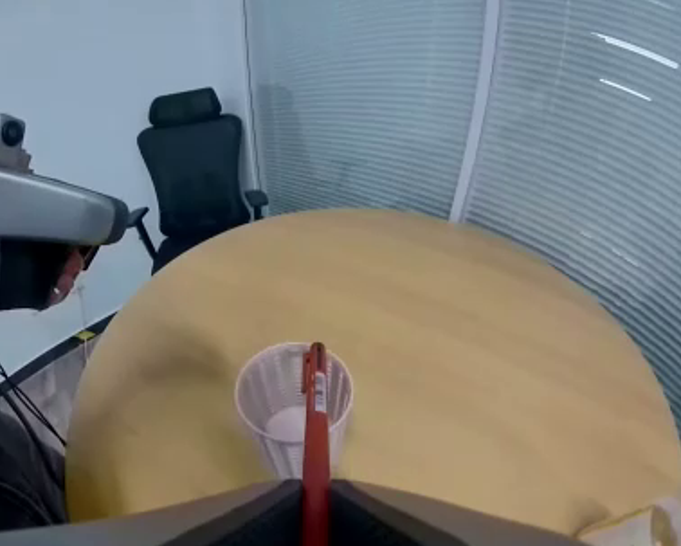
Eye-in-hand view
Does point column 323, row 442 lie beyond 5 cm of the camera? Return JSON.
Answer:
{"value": true}
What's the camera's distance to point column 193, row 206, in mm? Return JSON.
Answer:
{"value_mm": 1356}
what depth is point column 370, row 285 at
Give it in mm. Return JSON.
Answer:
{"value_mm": 474}
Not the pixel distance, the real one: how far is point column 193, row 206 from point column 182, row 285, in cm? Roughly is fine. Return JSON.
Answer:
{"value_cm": 110}
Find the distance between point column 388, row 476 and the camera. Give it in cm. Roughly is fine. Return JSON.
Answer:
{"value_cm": 20}
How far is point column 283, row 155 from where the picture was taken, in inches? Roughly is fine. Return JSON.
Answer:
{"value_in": 52}
